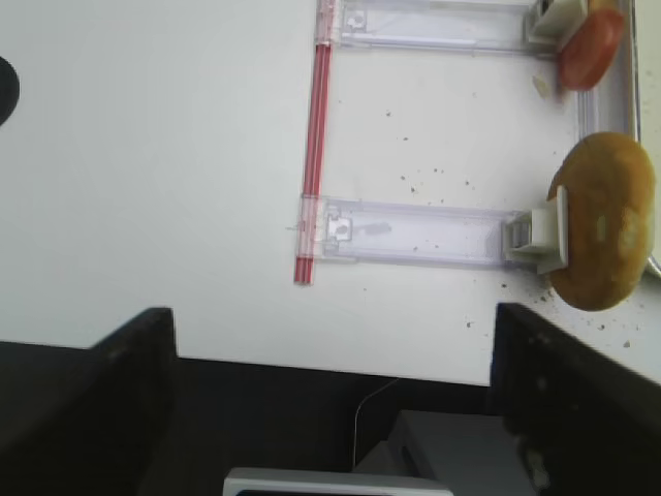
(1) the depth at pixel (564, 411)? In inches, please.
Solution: 3.5 inches, roughly.
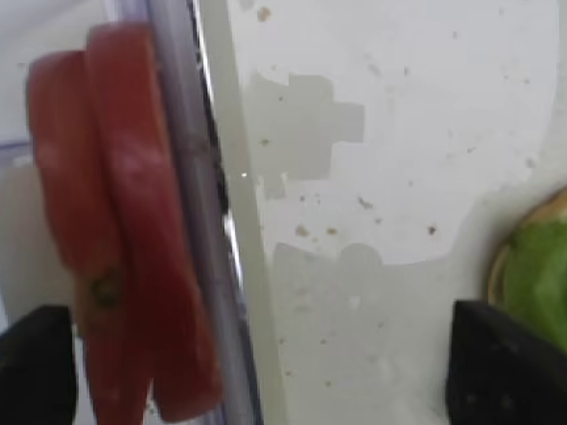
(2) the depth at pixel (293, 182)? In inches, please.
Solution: 7.6 inches, roughly.
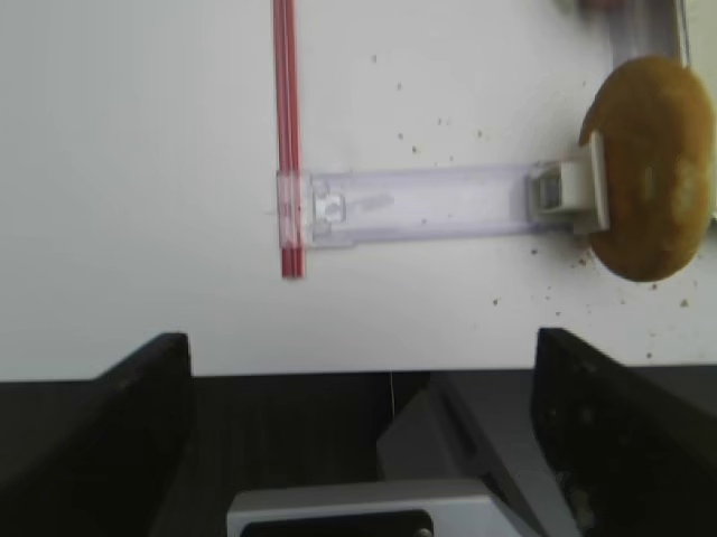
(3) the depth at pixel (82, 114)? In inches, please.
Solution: 11.0 inches, roughly.
